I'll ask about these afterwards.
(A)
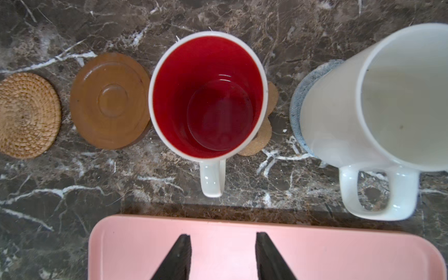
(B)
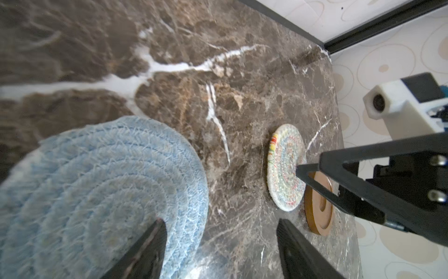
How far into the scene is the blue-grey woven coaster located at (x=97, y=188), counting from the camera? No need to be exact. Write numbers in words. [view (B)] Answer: eight centimetres
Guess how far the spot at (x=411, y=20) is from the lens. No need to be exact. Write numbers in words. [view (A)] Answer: nineteen centimetres
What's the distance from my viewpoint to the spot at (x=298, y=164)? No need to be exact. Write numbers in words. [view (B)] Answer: twenty-three centimetres
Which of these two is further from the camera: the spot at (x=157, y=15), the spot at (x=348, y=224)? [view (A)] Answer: the spot at (x=157, y=15)
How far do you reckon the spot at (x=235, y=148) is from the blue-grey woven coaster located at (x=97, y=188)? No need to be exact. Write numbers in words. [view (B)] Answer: eleven centimetres
